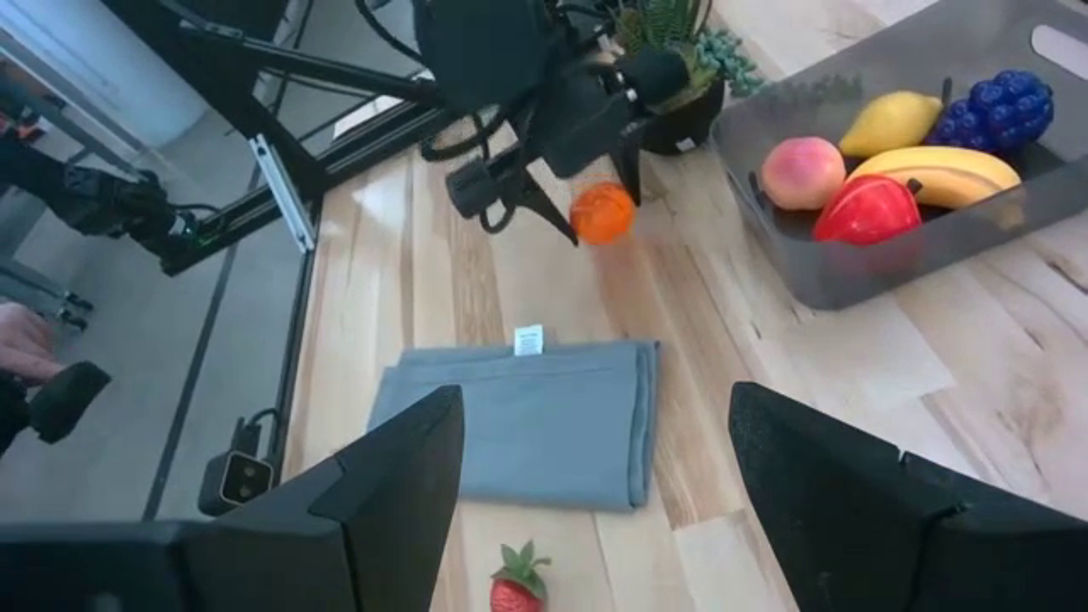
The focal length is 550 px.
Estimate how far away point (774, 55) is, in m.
0.512
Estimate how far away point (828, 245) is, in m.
0.298
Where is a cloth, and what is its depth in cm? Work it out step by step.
Location: (561, 405)
Opposite edges: (507, 501), (516, 358)
Size in pixels = sqrt((516 - 507)^2 + (501 - 358)^2) = 143 px
Actual size: about 10.7 cm
Distance = focal length * actual size / size in pixels = 550 * 10.7 / 143 = 41.2 cm
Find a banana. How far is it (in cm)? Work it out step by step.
Location: (961, 175)
Opposite edges: (930, 202), (940, 147)
Size in pixels = sqrt((940 - 930)^2 + (202 - 147)^2) = 56 px
Actual size: about 3.4 cm
Distance = focal length * actual size / size in pixels = 550 * 3.4 / 56 = 33.4 cm
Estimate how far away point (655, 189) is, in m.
0.482
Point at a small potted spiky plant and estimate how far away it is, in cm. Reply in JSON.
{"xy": [685, 113], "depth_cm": 44.2}
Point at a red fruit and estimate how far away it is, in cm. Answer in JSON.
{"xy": [871, 213], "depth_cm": 32.1}
